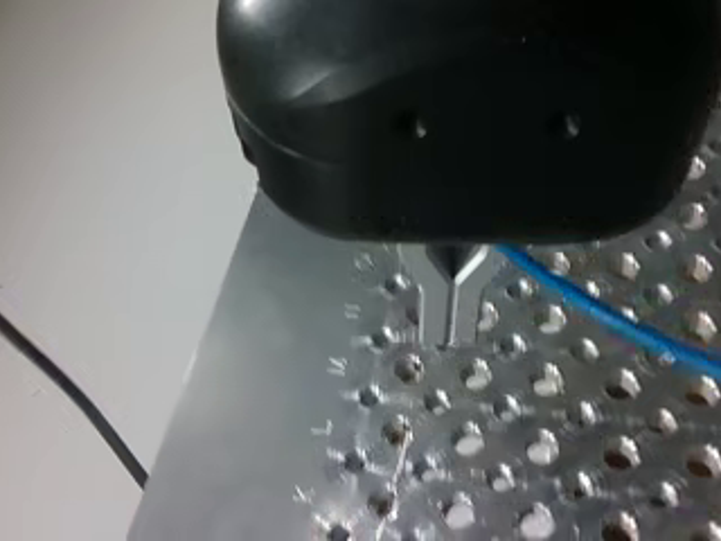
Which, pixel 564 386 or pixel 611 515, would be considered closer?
pixel 611 515

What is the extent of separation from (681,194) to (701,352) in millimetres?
57

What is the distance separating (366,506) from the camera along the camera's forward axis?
18.3 cm

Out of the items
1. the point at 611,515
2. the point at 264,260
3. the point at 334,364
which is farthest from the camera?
the point at 264,260

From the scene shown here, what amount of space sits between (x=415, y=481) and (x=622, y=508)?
0.053 meters

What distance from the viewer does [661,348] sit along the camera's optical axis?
18.5 cm

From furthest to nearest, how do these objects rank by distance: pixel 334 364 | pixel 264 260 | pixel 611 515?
pixel 264 260
pixel 334 364
pixel 611 515

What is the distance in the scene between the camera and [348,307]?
222mm

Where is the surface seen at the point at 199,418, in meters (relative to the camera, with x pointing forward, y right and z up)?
(0.212, -0.049, -0.045)

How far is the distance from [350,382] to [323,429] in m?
0.016

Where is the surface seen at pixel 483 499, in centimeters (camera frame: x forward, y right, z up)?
(17.7, 3.2, -6.0)

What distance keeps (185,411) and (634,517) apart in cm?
13.3

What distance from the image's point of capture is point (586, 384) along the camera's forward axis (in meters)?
0.187

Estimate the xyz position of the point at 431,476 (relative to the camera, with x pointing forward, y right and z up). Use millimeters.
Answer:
(183, 19, -56)

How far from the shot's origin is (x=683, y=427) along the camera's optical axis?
17.4cm

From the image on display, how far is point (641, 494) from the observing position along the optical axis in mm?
167

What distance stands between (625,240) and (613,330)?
32 mm

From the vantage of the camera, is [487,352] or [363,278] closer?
[487,352]

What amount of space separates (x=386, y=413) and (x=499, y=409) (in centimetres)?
3.2

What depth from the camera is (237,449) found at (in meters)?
0.203

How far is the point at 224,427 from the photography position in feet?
0.683

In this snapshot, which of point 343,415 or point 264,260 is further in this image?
point 264,260

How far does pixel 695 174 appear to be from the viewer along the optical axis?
217 millimetres
